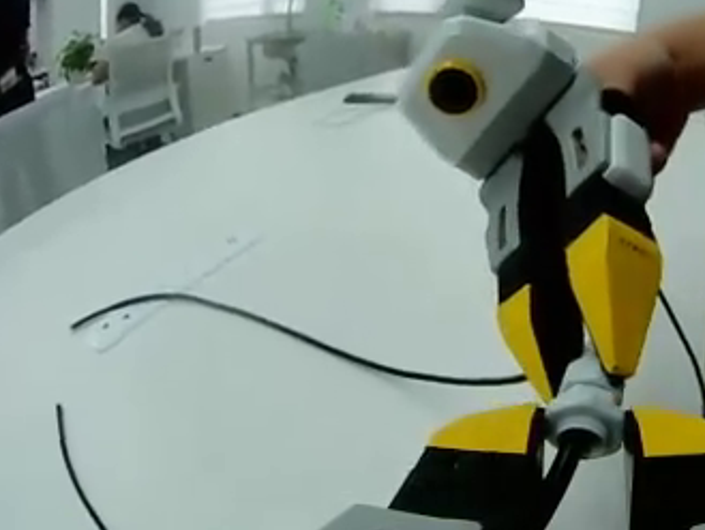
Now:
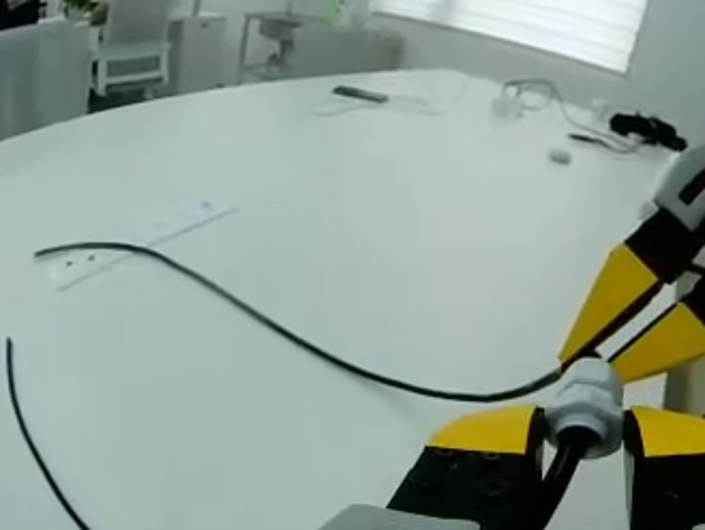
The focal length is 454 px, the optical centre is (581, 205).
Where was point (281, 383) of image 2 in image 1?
[323, 403]
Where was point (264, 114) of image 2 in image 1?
[278, 136]
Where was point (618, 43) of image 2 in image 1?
[622, 4]
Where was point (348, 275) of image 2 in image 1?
[378, 284]
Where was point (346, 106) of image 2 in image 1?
[358, 113]
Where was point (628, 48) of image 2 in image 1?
[634, 7]
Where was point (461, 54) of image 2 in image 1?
hidden
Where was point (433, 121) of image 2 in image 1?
hidden
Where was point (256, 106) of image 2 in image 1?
[268, 129]
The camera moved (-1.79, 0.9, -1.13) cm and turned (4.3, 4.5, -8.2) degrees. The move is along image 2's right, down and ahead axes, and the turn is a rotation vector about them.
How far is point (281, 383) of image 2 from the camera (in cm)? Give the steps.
Same point in image 1: (323, 403)
Lens distortion: too large to triangulate
Depth by eye ~ 29.1 cm
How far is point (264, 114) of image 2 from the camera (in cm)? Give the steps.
Same point in image 1: (278, 136)
Lens distortion: too large to triangulate
Depth by eye ~ 82.7 cm
